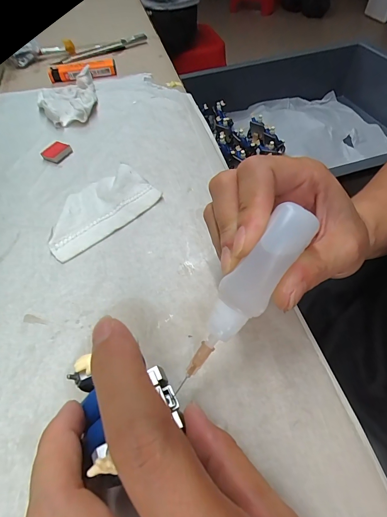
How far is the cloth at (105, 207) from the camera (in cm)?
22.7
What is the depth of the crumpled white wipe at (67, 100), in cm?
32.4
